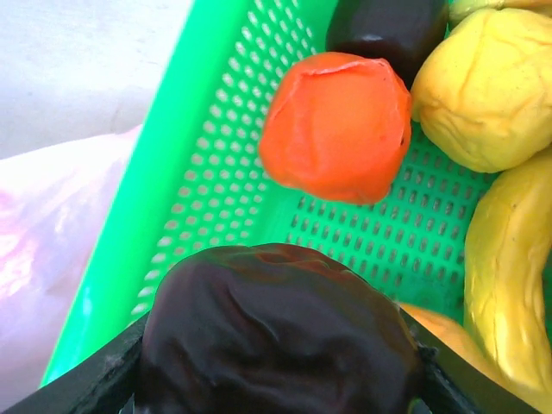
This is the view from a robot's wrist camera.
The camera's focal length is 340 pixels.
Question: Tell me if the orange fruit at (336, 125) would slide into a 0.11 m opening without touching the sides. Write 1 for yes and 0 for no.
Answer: 1

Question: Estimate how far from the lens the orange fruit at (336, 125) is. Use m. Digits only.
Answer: 0.14

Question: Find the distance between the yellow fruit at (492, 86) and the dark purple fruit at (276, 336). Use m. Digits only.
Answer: 0.13

